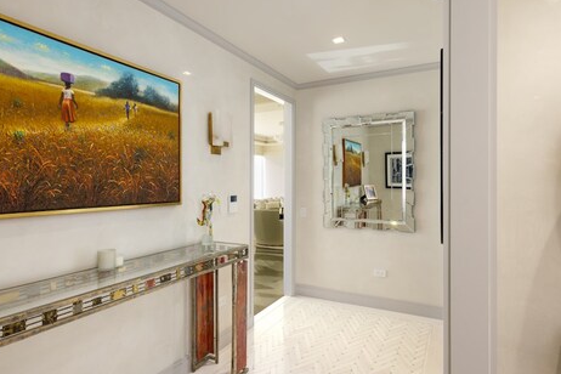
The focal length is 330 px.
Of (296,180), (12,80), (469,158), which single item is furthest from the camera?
(296,180)

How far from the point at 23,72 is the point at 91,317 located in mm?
1280

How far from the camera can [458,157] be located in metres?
1.08

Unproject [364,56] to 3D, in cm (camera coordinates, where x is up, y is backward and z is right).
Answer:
(126, -327, 81)

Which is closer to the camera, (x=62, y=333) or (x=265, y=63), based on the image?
(x=62, y=333)

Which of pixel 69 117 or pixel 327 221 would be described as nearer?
pixel 69 117

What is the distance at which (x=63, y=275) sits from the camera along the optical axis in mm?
1648

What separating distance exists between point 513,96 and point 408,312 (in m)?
2.98

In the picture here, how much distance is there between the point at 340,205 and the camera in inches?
155

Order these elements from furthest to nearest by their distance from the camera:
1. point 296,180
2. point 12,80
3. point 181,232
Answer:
point 296,180 > point 181,232 > point 12,80

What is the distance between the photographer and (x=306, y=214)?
4158 millimetres

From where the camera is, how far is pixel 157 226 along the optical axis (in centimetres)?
221

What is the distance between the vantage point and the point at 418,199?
358 centimetres

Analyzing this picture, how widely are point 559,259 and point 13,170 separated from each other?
214cm

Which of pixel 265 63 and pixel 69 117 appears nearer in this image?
pixel 69 117

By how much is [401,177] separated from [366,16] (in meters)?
1.74

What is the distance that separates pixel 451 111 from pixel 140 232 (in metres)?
1.84

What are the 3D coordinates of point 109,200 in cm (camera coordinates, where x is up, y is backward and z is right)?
(-8, -187, -97)

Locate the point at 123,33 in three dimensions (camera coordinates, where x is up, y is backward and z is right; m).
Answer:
(0.93, -2.01, -0.95)

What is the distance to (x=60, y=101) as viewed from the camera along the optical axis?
1.62m

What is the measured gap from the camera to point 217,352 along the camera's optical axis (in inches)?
101

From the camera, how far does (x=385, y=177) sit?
3.70 metres

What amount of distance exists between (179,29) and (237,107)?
0.84 metres
